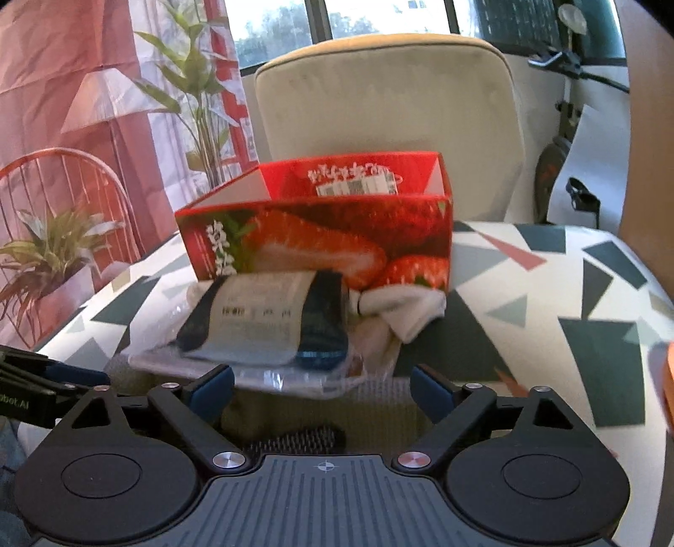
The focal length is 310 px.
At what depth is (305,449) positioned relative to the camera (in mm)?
157

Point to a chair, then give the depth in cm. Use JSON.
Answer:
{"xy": [388, 100], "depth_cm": 38.2}

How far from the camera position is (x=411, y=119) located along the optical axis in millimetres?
398

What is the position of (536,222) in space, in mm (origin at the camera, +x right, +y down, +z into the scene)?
(1143, -385, 1362)

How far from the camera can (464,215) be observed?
0.518 metres

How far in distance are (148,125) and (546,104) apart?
1796 millimetres

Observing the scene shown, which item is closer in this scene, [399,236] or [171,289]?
[399,236]

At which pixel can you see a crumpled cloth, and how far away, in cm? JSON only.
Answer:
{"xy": [404, 306], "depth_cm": 26.9}

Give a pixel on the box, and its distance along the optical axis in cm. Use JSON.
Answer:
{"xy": [319, 235], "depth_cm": 29.5}

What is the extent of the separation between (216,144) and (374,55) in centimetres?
58.0

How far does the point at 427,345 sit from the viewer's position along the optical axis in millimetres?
280

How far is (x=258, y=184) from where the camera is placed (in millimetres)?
504

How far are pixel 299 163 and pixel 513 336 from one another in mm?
403

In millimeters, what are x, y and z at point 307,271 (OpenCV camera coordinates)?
(-15, -24, 325)

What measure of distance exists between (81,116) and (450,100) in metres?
0.652

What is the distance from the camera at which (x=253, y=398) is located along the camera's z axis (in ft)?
0.666

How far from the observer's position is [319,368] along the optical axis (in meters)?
0.208

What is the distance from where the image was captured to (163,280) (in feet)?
1.594

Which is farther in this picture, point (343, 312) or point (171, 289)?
point (171, 289)
